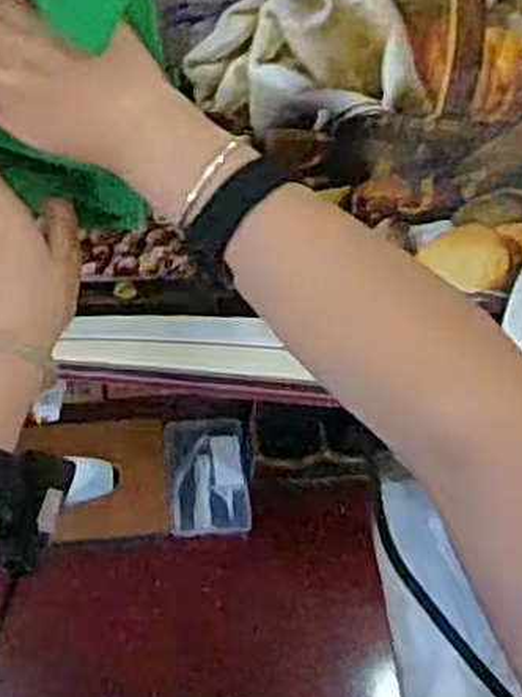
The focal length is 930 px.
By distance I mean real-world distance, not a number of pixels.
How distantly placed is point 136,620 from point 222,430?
22.7cm

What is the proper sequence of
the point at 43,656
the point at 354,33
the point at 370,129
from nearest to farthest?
the point at 354,33 < the point at 370,129 < the point at 43,656

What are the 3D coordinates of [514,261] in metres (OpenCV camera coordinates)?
(0.191, -0.066, 0.715)

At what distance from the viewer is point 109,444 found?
1.06 metres

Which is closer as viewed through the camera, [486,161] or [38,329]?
[38,329]

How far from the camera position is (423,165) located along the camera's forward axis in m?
0.59

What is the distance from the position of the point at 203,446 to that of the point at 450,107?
2.008 ft

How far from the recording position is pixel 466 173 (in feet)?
1.99

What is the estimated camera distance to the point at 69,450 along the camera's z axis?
1051 millimetres

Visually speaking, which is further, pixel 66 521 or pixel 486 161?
pixel 66 521

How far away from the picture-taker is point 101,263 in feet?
2.21

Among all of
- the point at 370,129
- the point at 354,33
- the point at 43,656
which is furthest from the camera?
the point at 43,656

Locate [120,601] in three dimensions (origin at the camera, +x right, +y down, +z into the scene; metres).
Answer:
(-0.157, 0.278, 1.045)

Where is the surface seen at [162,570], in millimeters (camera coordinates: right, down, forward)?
(-111, 246, 1058)

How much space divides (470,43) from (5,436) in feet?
1.09

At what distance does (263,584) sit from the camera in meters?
1.05

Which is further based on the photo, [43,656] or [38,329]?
[43,656]

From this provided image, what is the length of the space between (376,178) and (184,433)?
1.773ft

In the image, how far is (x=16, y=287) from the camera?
1.728 feet

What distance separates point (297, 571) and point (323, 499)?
8.3 cm

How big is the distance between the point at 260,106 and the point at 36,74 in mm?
141

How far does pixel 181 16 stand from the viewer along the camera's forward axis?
1.591ft

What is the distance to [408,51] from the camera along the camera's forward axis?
0.51m
